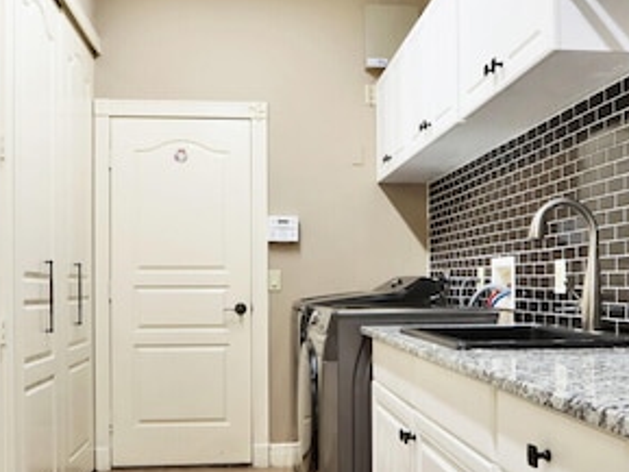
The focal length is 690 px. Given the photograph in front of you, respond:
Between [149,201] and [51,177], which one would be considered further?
[149,201]

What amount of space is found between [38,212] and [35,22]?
73cm

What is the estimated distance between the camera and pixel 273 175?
386 cm

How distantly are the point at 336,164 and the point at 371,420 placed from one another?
1830 millimetres

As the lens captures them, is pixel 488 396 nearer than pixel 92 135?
Yes

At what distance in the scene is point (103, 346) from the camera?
366cm

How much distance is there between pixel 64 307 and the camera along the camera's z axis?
9.95ft

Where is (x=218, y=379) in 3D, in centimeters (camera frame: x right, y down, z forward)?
(-52, 79, 373)

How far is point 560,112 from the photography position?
92.1 inches

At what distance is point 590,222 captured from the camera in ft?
6.13

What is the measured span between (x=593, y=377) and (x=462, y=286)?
2.22 meters

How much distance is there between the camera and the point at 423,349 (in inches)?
66.1

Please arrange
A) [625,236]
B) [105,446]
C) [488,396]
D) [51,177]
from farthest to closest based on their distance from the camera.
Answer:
1. [105,446]
2. [51,177]
3. [625,236]
4. [488,396]

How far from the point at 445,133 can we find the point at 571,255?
690 mm

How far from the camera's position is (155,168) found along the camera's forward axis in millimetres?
3774

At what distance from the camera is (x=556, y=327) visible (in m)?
2.15

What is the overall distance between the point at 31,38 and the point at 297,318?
1.71m

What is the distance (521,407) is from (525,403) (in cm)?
2

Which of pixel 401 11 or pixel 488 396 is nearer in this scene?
pixel 488 396

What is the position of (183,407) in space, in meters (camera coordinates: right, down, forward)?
(-0.71, 0.94, 3.71)

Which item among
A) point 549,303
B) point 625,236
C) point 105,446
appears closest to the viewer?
point 625,236

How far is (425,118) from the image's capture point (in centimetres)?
283

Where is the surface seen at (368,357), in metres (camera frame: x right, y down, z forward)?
(0.20, 0.44, 2.44)
